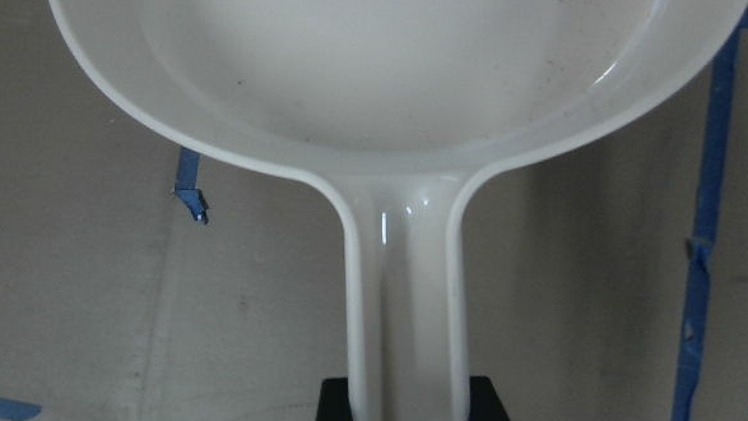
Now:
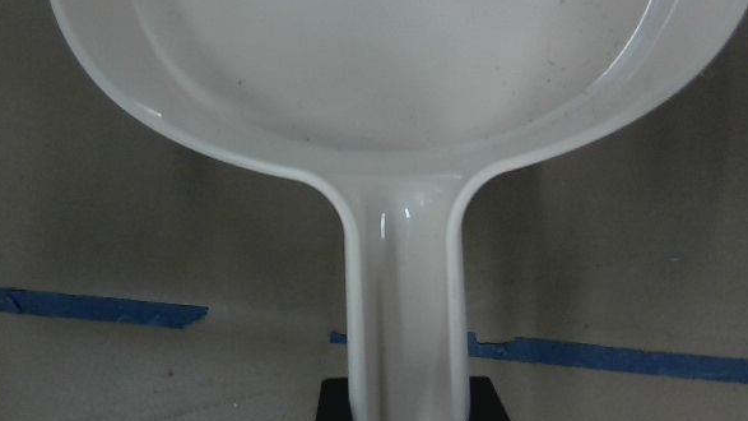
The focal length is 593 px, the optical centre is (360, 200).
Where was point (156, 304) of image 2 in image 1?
[12, 395]
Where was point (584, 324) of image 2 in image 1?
out of view
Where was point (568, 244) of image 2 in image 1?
hidden
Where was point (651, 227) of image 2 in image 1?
hidden
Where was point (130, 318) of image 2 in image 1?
out of view
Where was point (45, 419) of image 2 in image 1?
out of view
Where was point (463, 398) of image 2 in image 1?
on the gripper
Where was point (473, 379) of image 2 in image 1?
on the gripper
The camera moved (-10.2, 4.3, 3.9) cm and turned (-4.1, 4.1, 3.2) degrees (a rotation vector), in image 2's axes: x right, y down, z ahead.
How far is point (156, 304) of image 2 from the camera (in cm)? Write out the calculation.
Same point in image 1: (12, 395)
Lens distortion: small
With the camera's turn undone = (12, 395) rotated by (4.1, -4.1, -3.2) degrees = (-28, 377)
Parallax in x = -28 - 156 = -184 px
Pixels from centre = -28 - 360 = -388 px
Depth = (focal length · move right - pixels from centre · move ahead) / parallax = (593 · (-10.2) - (-388) · 3.9) / (-184) = (-6048.6 - (-1513.2)) / (-184) = -4535.4 / (-184) = 24.6 cm
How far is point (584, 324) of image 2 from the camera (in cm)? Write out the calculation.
Same point in image 1: out of view, so can't triangulate
Depth ≈ 24.1 cm
